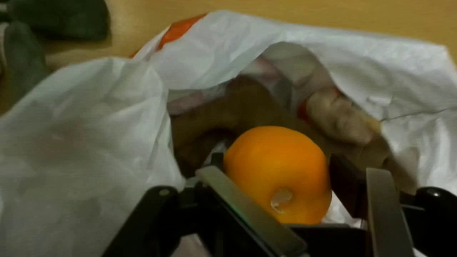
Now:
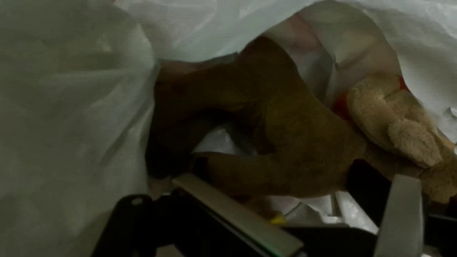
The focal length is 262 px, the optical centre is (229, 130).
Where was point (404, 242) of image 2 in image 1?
on the gripper
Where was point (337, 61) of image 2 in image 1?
[294, 84]
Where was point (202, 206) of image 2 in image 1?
on the gripper
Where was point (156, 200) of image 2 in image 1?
on the gripper
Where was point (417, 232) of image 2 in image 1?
on the gripper
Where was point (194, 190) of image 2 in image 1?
on the gripper
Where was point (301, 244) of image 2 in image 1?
on the gripper
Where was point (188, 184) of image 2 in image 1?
on the gripper
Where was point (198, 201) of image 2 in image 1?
on the gripper
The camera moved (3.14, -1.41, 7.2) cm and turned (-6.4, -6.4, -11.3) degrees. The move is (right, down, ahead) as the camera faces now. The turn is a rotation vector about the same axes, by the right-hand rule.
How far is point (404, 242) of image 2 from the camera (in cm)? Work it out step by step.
Same point in image 1: it moves with the camera, so can't triangulate
Depth ≈ 7.6 cm
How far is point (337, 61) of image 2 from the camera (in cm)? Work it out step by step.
Same point in image 1: (294, 84)
Lens distortion: small
With the camera's turn undone = (294, 84) rotated by (6.4, 6.4, 11.3) degrees = (339, 69)
Shift in y = 69 - 61 = 8 px, too small to triangulate
Depth ≈ 17.5 cm
